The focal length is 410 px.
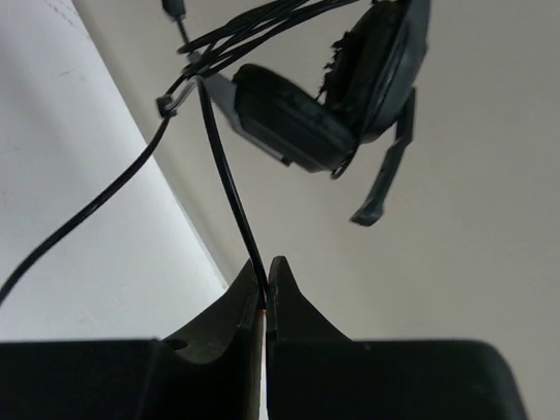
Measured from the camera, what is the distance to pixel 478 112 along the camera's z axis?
1.310 feet

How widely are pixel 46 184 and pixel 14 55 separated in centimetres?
17.0

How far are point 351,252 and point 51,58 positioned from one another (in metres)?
0.48

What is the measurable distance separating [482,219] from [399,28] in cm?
27.3

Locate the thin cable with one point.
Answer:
[221, 160]

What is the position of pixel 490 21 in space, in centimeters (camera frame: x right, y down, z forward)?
(19.1, -17.1, 36.4)

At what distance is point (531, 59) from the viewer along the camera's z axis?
1.183ft

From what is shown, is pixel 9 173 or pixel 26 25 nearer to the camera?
pixel 9 173

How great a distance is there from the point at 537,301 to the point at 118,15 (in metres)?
0.65

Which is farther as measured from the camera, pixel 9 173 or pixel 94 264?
pixel 94 264

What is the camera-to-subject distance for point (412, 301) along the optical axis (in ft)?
1.72

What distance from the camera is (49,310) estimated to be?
0.46 meters

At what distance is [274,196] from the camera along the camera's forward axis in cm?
57.1

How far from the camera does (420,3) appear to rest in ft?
0.81

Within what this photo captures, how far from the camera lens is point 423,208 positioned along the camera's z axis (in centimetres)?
46.7

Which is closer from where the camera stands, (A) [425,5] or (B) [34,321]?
(A) [425,5]

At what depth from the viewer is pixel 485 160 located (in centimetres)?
41.3

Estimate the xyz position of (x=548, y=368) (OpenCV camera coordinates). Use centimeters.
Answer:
(31.5, 18.6, 46.9)
